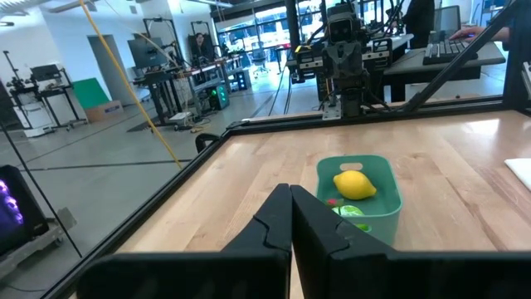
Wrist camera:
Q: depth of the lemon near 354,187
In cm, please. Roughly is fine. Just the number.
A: 39
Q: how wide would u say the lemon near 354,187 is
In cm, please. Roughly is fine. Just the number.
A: 4
